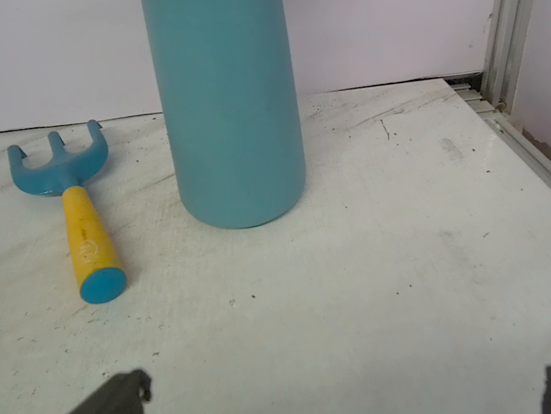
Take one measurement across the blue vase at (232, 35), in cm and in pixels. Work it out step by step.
Real span: about 8.1 cm
Opposite edges: (151, 49), (285, 26)
Span in the image = sqrt((285 - 151)^2 + (49 - 26)^2) = 136 px
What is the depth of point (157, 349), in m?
0.23
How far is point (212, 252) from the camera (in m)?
0.29
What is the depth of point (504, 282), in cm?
26.8
